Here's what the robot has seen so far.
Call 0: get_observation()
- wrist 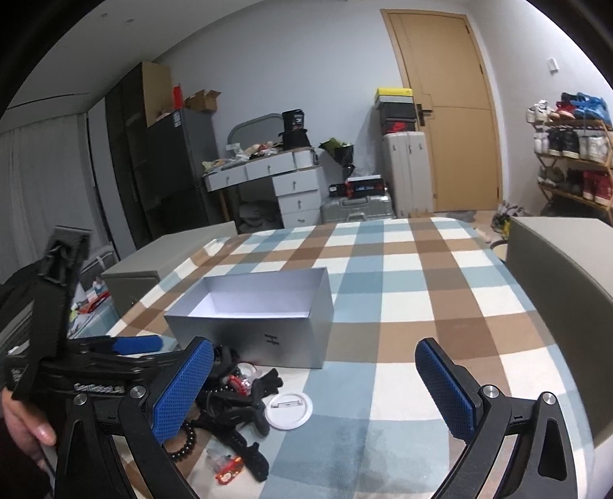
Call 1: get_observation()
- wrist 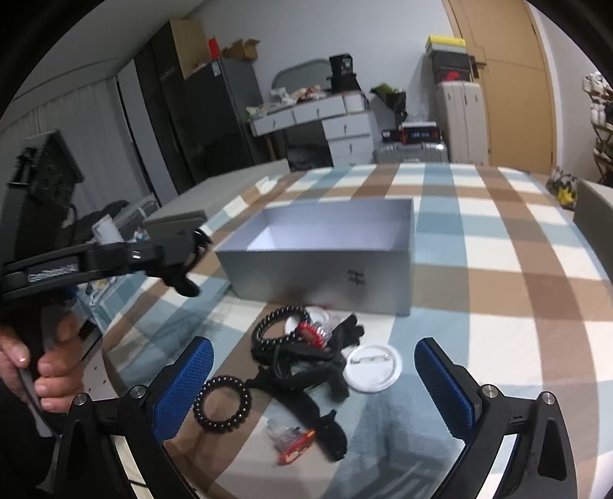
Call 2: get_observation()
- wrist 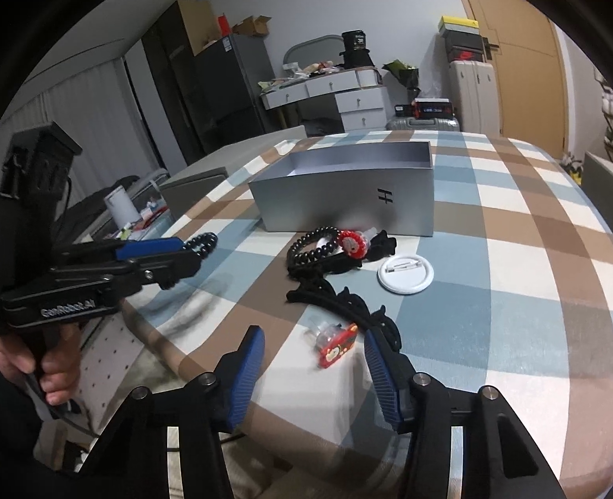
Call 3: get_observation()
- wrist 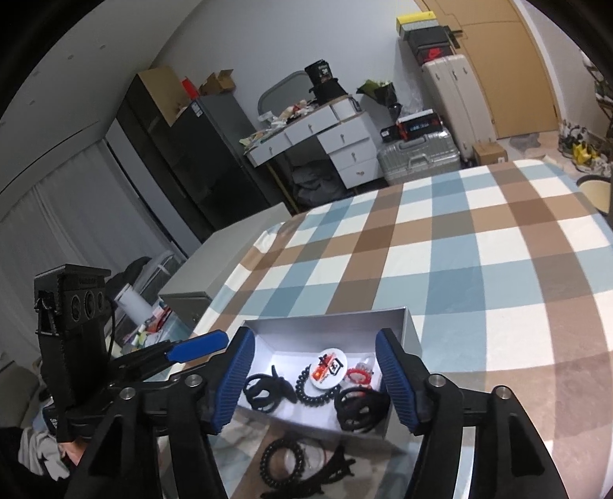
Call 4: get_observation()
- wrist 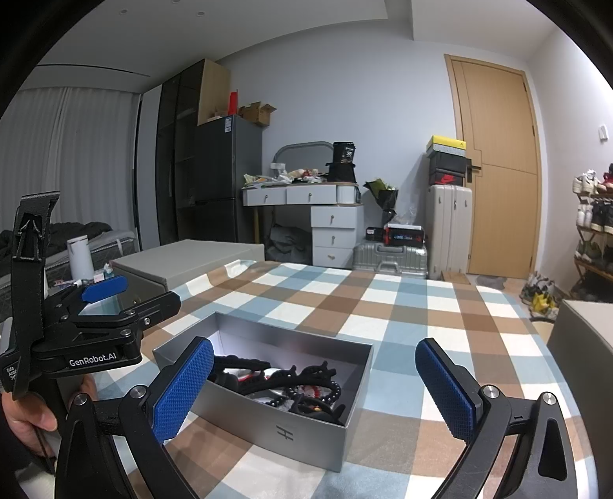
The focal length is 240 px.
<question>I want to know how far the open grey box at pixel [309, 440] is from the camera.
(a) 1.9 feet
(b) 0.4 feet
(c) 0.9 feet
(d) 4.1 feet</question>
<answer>b</answer>
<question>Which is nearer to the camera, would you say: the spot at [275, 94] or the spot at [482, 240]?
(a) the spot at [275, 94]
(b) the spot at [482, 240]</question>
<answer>b</answer>
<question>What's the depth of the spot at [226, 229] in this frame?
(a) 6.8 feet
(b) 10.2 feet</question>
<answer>a</answer>
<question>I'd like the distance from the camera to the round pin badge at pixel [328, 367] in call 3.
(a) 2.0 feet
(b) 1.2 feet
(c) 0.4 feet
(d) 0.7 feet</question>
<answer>d</answer>
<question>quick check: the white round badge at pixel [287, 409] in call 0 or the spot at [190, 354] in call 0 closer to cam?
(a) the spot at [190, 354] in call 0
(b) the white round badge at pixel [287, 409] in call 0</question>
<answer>a</answer>
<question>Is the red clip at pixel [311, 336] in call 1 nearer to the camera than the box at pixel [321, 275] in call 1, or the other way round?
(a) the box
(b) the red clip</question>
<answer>b</answer>
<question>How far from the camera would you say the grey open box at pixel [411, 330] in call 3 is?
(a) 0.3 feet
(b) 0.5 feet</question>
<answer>b</answer>
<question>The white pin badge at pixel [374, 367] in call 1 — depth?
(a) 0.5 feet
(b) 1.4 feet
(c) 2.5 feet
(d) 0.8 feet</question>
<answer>a</answer>
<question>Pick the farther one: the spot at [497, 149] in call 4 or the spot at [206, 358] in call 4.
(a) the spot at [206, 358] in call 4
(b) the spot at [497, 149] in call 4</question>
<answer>b</answer>
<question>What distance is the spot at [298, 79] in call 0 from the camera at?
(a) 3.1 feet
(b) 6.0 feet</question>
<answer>b</answer>
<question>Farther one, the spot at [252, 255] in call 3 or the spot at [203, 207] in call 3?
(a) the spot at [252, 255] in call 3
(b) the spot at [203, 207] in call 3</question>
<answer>b</answer>
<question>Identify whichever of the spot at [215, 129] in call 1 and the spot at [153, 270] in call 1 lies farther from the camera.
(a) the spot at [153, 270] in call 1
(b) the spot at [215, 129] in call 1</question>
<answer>b</answer>
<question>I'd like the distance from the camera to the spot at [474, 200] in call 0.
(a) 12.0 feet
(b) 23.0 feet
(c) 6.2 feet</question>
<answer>c</answer>
